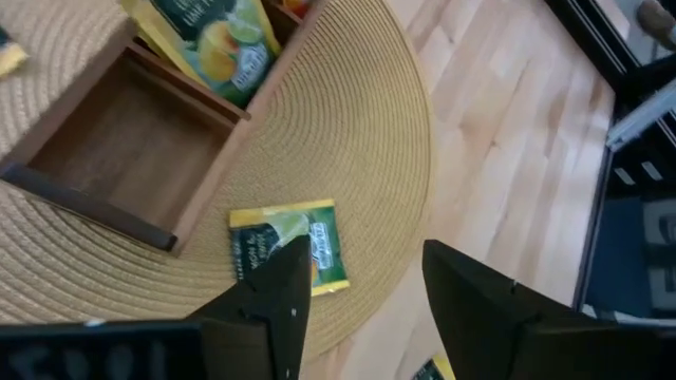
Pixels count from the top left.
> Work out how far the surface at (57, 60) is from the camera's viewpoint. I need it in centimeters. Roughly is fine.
Close to 19 cm.
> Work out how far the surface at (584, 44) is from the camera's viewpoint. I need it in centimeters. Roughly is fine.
Close to 49 cm.
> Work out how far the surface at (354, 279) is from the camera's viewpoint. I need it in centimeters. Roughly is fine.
Close to 26 cm.
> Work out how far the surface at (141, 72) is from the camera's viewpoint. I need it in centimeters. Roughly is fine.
Close to 18 cm.
